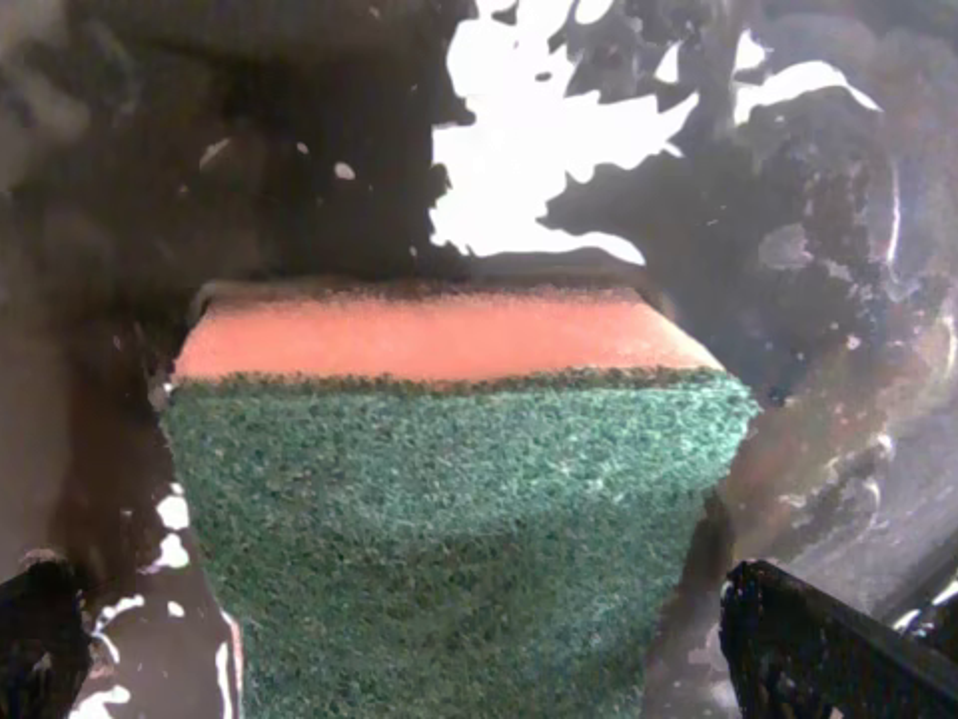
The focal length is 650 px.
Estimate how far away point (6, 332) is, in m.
0.081
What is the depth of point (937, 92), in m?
0.078
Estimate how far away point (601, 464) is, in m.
0.069
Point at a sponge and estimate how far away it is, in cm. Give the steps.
Pixel: (454, 448)
Edge pixels: (192, 503), (701, 503)
Apparent size = 701 − 192 = 509 px
True size ≈ 5.7 cm
Distance from the camera = focal length × true size ÷ apparent size = 650 × 5.7 ÷ 509 = 7.3 cm
